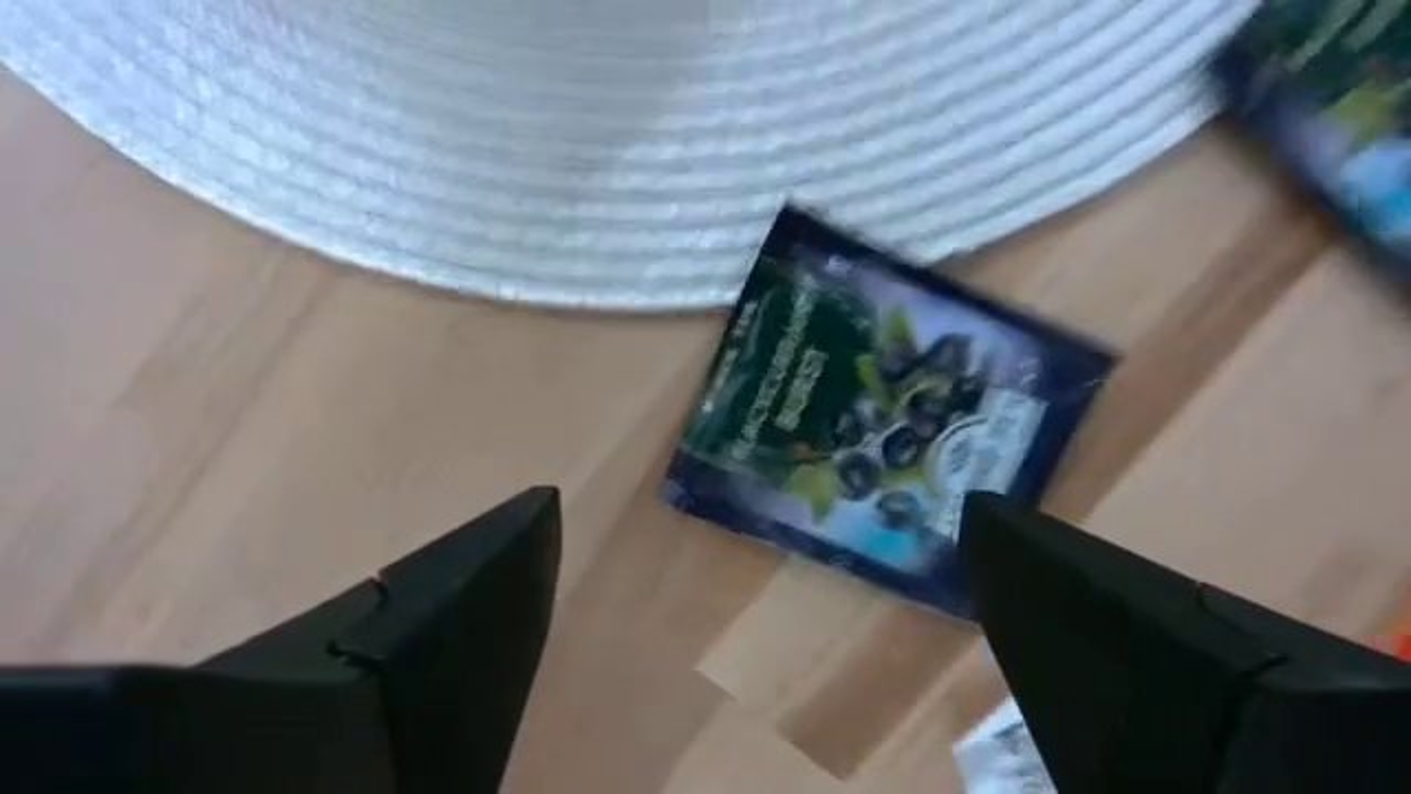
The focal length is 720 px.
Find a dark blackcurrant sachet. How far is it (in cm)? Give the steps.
Position in the image: (898, 395)
Edge pixels: (720, 351), (1039, 495)
Size in pixels = √((1039 - 720)² + (495 - 351)²) = 350 px
Real size ≈ 7.3 cm
Distance from the camera = focal length × real size / size in pixels = 720 × 7.3 / 350 = 15.0 cm
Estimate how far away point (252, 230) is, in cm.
14.2
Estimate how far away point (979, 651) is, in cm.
15.5
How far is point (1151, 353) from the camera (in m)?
0.146
